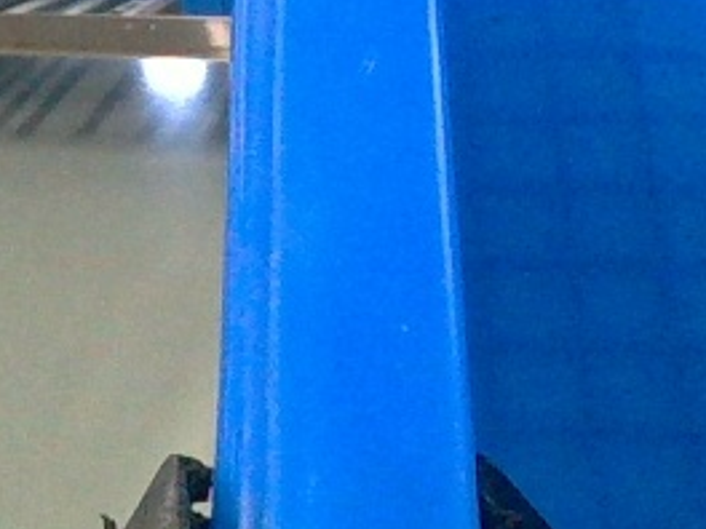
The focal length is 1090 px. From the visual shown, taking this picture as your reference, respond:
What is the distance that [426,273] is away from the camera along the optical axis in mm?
87

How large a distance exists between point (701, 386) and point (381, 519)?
191mm

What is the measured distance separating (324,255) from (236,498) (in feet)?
0.07

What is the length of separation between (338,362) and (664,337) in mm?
188

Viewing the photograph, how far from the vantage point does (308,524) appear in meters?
0.08

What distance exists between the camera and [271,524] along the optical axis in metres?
0.08

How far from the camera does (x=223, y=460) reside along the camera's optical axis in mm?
87

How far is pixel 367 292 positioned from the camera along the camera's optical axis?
0.283ft

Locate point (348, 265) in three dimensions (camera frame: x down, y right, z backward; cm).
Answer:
(0.0, 0.0, -8.8)

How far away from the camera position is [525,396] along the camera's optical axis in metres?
0.26

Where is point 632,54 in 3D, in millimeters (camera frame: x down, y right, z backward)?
(-55, 71, -288)

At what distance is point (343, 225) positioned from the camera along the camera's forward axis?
89mm

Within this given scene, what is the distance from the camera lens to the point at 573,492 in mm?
249

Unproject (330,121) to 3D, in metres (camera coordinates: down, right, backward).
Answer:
(-0.012, -0.002, -0.093)

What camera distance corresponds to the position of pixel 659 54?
0.29 metres

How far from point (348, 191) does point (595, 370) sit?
0.18 meters
